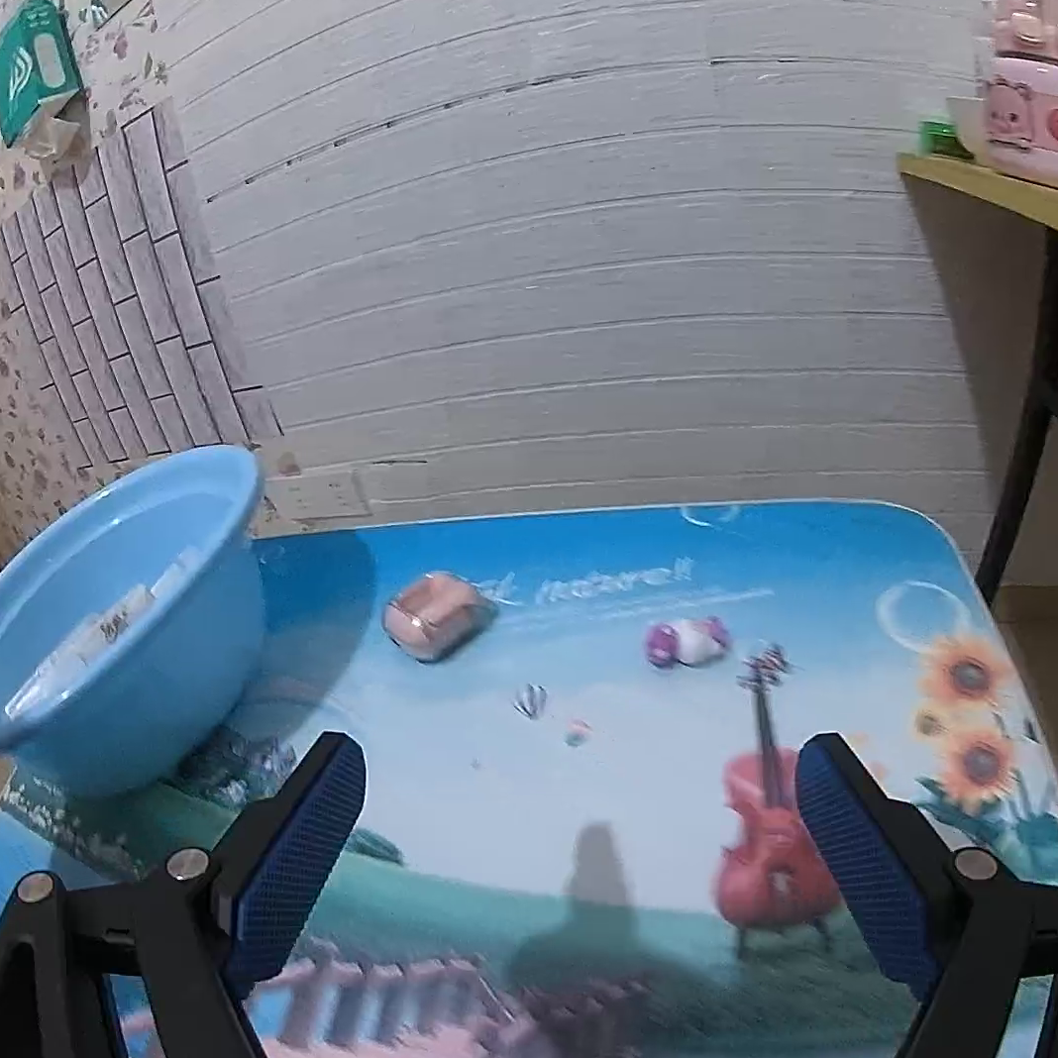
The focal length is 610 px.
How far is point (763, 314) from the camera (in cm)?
65.7
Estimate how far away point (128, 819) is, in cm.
23.1
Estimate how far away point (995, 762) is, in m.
0.197
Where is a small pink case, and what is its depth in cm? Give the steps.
Location: (437, 611)
Edge pixels: (396, 642), (472, 587)
Apparent size = sqrt((472 - 396)**2 + (642 - 587)**2) = 94 px
True size ~ 4.7 cm
Depth = focal length * true size / apparent size = 610 * 4.7 / 94 = 30.5 cm
